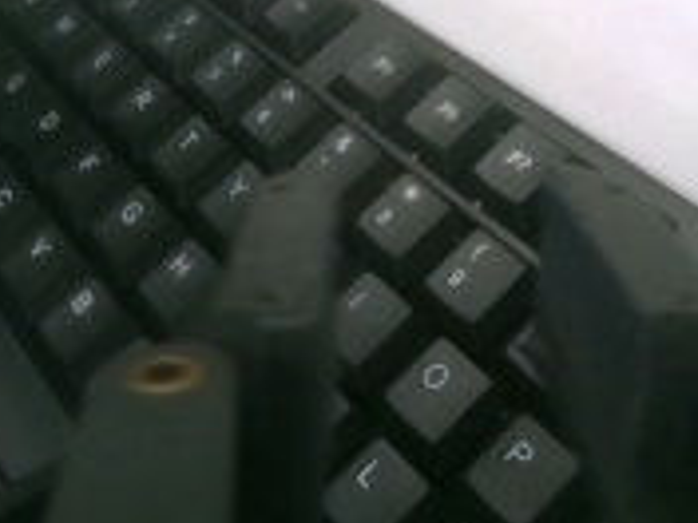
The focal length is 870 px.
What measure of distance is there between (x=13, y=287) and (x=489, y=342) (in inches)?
3.88

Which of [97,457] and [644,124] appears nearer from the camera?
[97,457]

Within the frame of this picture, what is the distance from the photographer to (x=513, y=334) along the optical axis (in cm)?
14.5

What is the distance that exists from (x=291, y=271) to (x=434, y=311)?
0.08 metres

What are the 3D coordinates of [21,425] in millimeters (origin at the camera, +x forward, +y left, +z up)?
(166, 61, -30)

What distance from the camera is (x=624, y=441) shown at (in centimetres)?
7.5

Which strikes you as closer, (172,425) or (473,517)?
(172,425)

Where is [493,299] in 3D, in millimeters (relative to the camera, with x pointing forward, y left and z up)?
(148, -25, -6)

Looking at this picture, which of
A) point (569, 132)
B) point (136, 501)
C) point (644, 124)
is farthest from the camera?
point (644, 124)

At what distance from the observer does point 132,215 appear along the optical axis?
0.18 metres

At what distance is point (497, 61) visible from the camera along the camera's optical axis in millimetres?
200

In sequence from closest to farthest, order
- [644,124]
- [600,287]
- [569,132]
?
[600,287]
[569,132]
[644,124]

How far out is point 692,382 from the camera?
0.234ft

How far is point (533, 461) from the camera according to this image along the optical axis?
5.32 inches

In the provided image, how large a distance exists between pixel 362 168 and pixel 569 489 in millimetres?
70

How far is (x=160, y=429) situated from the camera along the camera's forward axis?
0.210 feet

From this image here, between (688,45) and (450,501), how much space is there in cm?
11.6

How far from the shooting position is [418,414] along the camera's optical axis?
5.64 inches

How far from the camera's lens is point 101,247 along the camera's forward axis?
6.99 inches

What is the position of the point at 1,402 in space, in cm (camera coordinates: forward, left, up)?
(17.0, 6.7, -2.7)

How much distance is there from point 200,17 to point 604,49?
9.5 centimetres

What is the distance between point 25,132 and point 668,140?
14.4cm

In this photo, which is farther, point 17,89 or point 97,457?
point 17,89
